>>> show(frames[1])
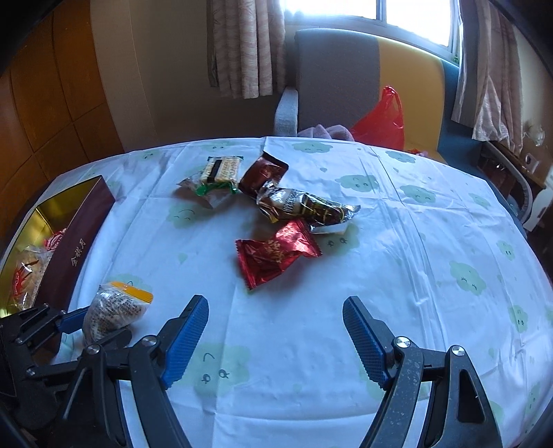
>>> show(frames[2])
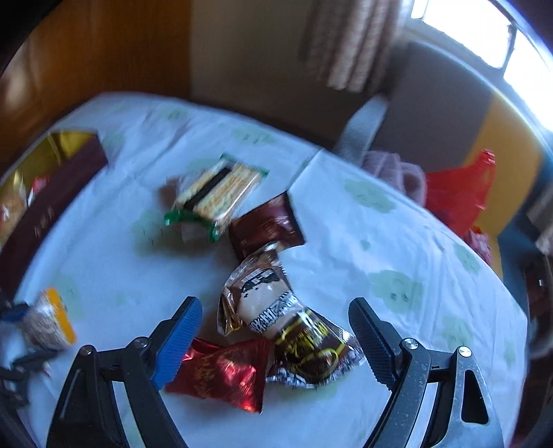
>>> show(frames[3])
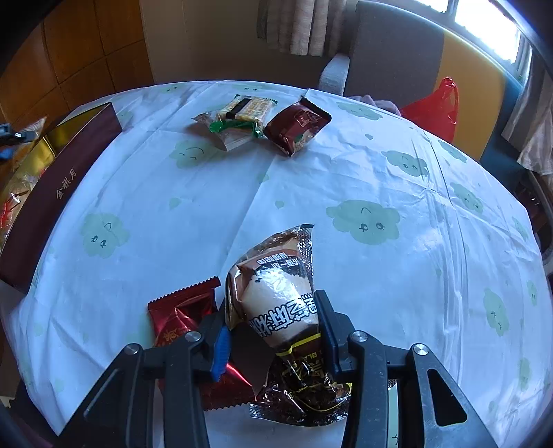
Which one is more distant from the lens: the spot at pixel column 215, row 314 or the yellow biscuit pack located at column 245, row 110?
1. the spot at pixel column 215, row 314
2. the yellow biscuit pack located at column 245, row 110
2.

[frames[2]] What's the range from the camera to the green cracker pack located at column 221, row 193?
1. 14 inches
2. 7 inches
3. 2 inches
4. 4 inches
2.

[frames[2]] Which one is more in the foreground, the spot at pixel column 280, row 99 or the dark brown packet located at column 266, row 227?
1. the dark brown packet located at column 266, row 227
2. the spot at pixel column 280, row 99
1.

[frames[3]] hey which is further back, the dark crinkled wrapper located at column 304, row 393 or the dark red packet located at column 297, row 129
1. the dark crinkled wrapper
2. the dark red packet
2.

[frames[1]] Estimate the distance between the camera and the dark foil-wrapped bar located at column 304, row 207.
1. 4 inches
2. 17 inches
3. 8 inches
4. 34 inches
3.

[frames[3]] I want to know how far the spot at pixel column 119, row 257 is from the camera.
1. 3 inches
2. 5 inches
2.

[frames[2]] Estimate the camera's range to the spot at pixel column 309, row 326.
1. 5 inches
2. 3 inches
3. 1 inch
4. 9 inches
1.

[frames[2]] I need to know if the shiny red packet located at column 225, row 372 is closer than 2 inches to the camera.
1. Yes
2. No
2.

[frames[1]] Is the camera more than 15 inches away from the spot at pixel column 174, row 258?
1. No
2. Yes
1.

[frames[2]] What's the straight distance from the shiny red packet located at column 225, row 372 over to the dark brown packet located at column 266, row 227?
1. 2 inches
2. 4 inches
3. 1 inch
2.

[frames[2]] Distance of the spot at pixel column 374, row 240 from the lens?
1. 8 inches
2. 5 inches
1.

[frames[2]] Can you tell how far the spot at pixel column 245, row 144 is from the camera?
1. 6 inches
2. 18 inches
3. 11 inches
3.

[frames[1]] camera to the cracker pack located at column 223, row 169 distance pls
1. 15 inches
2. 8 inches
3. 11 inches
3.

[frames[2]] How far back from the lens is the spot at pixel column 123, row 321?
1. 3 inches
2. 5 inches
2.

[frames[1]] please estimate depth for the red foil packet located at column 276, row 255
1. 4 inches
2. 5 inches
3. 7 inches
3.

